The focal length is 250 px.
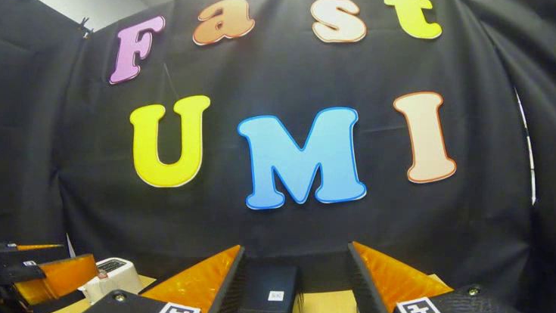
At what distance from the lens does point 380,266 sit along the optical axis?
115 mm

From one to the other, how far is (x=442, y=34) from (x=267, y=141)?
2.512 feet

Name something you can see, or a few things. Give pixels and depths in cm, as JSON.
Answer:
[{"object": "toaster", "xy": [112, 274], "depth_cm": 46.5}]

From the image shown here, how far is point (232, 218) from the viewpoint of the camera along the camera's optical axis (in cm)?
68.8

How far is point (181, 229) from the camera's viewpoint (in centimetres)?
70.6

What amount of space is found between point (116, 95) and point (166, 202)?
1.687 ft

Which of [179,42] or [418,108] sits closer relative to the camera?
[418,108]

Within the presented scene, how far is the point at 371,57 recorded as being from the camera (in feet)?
2.147

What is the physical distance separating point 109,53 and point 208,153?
2.382ft

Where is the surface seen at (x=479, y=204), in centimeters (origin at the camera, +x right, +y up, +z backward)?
(62.4, -18.0, -54.7)

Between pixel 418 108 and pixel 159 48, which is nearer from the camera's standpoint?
pixel 418 108

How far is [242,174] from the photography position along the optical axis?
27.03 inches

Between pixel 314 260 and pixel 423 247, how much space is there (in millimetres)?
341

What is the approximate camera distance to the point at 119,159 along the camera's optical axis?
0.739m

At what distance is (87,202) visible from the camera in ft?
2.386

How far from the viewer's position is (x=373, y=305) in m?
0.080

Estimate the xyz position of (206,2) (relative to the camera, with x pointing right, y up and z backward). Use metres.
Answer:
(-0.305, 0.708, -0.768)
